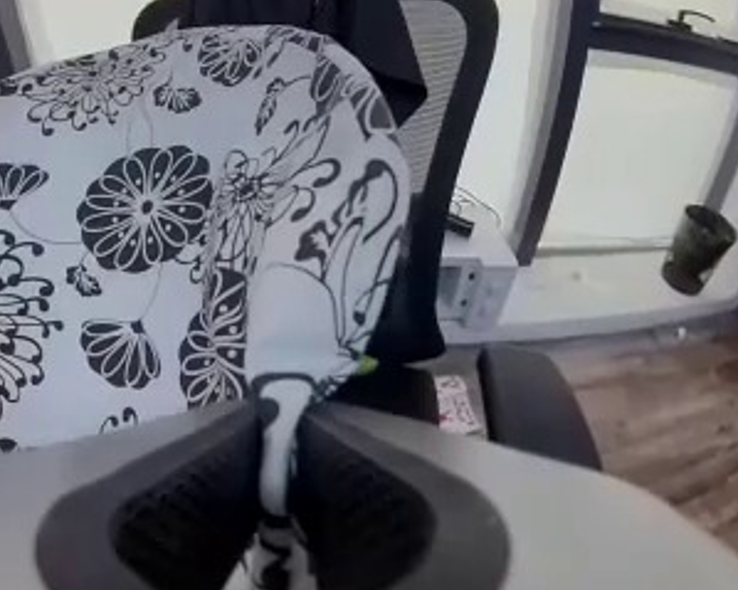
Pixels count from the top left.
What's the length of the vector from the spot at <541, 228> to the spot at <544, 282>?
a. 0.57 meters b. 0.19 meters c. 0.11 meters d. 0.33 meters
b

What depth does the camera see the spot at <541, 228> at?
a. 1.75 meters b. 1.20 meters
b

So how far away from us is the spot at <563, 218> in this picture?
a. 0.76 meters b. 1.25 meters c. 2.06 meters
b

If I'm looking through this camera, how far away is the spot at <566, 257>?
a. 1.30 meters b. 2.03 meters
a

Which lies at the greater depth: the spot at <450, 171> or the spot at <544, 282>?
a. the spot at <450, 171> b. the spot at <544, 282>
b

